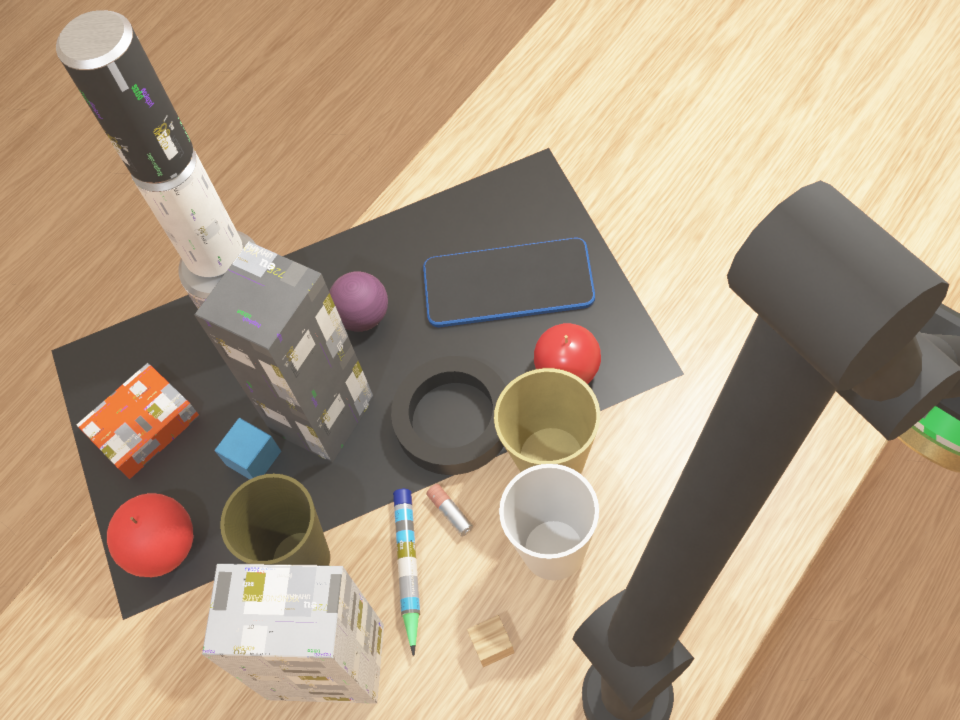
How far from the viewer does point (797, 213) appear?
1.287ft

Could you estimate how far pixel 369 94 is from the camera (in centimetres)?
226.3

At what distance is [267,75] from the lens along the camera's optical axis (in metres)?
2.316

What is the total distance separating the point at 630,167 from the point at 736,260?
0.722 meters

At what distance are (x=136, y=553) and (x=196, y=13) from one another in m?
1.816

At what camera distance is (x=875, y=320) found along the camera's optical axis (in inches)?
14.69

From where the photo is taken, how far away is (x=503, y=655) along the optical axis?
882 mm

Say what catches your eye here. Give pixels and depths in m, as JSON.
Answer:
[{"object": "cup", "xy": [274, 524], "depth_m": 0.927}]

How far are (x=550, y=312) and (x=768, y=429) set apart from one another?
1.935 feet

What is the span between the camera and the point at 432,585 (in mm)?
925

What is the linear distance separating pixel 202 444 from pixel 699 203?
0.533m

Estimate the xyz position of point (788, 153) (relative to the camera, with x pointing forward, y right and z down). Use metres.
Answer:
(1.096, 0.310, -0.208)

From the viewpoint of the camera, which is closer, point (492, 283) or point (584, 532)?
point (584, 532)

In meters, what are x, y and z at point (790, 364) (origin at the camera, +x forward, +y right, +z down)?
(0.418, 0.119, 0.002)

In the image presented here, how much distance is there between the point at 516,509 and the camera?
34.76 inches

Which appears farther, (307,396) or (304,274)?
(307,396)

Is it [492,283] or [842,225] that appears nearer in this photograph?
[842,225]

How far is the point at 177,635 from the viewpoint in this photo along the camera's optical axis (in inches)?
36.46
